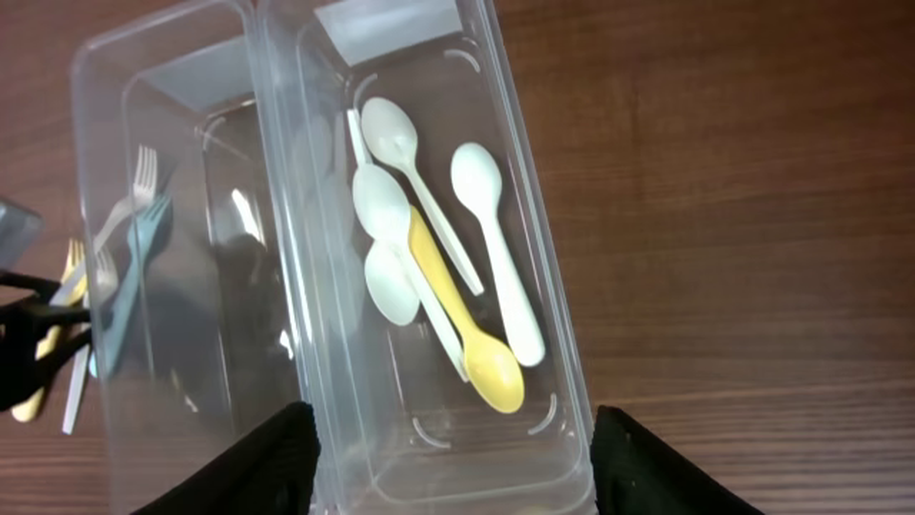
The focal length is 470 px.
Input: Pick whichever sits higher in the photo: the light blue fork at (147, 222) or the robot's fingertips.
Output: the light blue fork at (147, 222)
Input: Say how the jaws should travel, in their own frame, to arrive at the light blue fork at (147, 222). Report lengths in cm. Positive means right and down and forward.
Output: [-25.7, 6.3, 28.8]
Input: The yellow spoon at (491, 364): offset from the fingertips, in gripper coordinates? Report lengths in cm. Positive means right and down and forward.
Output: [2.3, 11.6, 17.1]
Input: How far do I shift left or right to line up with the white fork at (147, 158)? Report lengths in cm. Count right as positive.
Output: -26.3
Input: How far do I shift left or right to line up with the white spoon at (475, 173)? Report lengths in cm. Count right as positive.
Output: 1.3
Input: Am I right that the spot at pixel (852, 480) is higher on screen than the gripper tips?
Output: no
